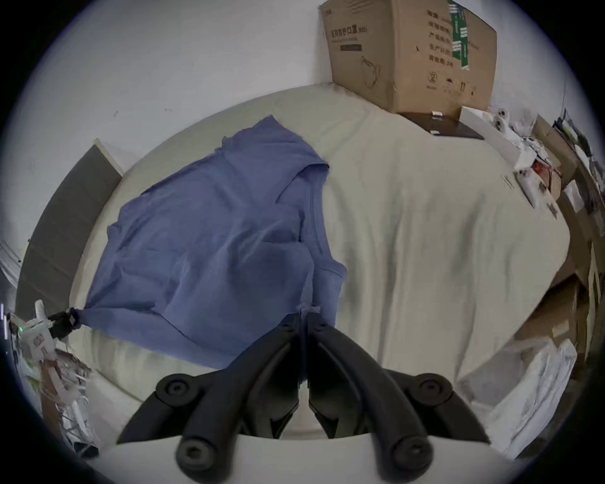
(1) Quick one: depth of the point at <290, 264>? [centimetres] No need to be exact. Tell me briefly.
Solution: The distance from the camera to the point at <290, 264> is 18 centimetres.
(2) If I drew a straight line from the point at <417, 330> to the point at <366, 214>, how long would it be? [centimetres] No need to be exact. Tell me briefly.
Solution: The distance of the point at <417, 330> from the point at <366, 214> is about 16 centimetres.
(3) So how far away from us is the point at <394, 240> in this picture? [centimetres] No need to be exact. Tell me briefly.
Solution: From the lens, the point at <394, 240> is about 20 centimetres away.
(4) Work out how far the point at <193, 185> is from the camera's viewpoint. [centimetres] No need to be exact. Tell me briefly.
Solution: The depth of the point at <193, 185> is 34 centimetres.
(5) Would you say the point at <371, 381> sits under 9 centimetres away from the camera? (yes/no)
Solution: yes
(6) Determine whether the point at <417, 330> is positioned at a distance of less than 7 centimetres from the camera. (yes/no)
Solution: no
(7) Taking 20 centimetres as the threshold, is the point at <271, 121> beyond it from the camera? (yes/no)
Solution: yes
